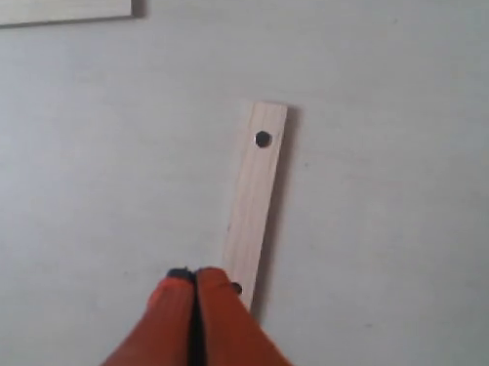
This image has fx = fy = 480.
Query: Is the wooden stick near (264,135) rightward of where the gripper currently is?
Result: yes
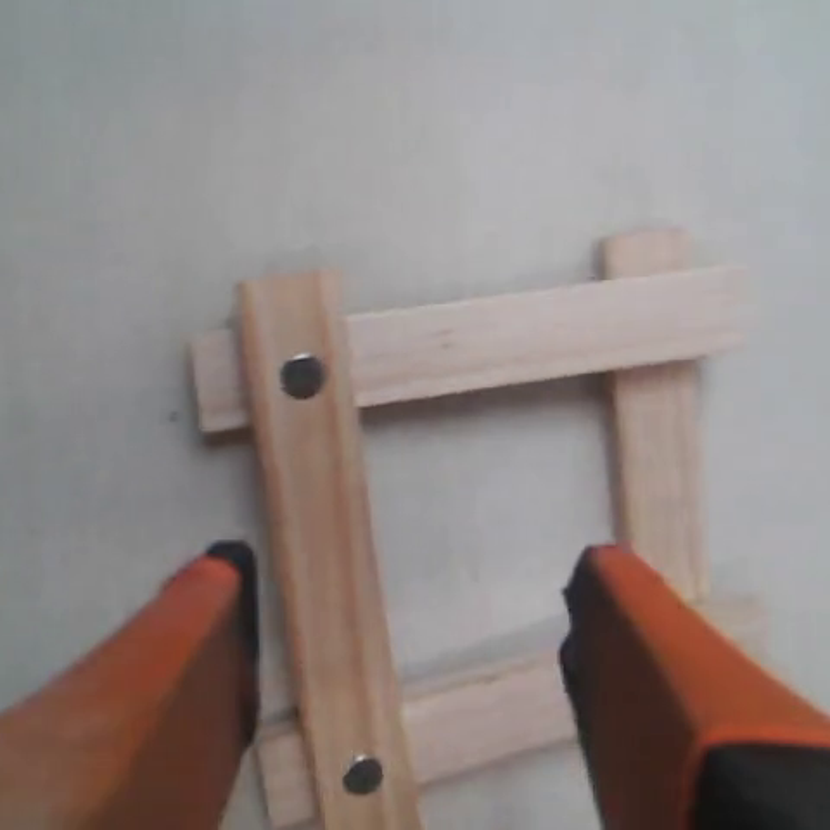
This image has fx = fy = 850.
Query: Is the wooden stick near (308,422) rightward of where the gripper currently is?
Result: no
